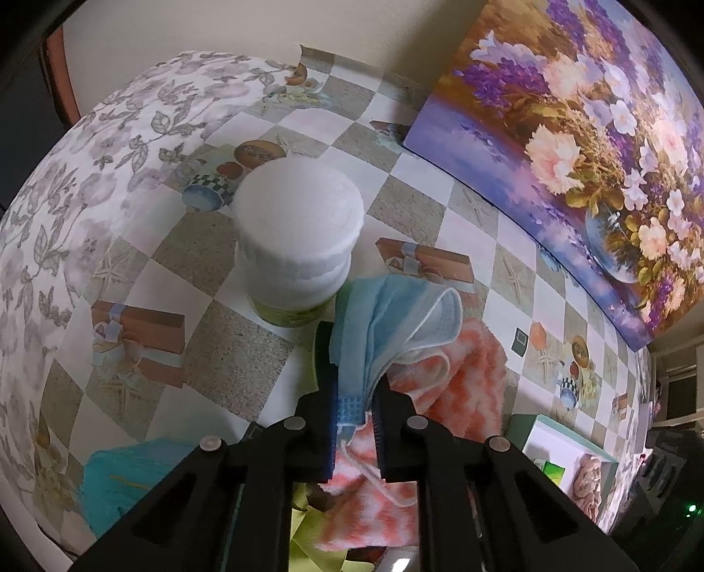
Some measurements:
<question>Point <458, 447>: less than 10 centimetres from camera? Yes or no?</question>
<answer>yes</answer>
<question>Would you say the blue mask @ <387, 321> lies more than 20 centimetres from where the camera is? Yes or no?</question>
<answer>no</answer>
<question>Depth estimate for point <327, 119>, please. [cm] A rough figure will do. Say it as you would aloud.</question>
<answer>twenty-five centimetres</answer>
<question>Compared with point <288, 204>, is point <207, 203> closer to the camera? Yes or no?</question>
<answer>no</answer>
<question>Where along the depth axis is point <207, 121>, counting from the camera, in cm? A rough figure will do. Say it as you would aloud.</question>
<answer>twenty-two centimetres</answer>
